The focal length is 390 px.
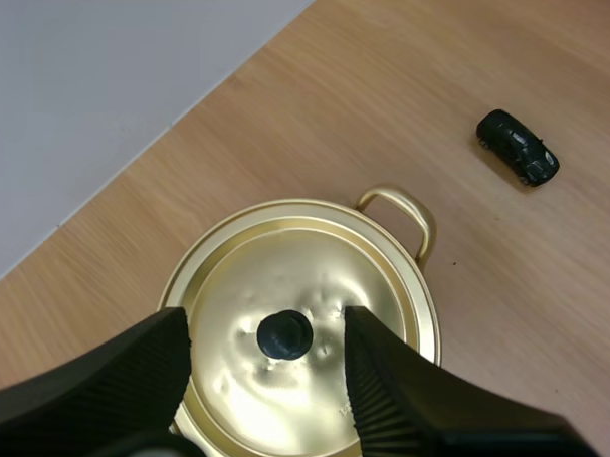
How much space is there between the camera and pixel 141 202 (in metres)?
0.356

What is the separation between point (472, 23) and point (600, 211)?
0.200 meters

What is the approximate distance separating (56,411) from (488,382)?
0.283 m

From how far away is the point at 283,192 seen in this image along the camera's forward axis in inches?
13.26

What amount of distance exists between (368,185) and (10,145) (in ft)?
0.879

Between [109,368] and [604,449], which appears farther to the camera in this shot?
[604,449]

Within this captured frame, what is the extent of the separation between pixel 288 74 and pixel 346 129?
82 millimetres

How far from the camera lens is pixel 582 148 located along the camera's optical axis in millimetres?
308

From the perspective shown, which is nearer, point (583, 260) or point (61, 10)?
point (61, 10)

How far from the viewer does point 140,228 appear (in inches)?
13.71

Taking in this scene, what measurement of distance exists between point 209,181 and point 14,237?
0.566ft

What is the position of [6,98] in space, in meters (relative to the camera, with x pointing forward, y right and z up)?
(0.252, -0.194, 0.084)

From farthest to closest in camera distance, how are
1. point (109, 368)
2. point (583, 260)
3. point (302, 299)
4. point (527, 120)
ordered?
point (527, 120), point (583, 260), point (302, 299), point (109, 368)

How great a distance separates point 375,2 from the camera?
1.238 feet

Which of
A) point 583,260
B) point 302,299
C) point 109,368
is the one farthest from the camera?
point 583,260

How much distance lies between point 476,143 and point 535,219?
7.7 centimetres

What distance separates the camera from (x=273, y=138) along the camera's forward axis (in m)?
0.353

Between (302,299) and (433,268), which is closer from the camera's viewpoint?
(302,299)

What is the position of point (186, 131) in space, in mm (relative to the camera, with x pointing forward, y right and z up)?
(370, -112, 93)

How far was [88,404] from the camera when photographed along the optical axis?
0.070m

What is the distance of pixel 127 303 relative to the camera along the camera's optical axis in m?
0.330

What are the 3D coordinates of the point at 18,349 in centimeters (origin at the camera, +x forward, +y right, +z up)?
(33.3, -24.5, -10.3)

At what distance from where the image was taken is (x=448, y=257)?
0.301 metres
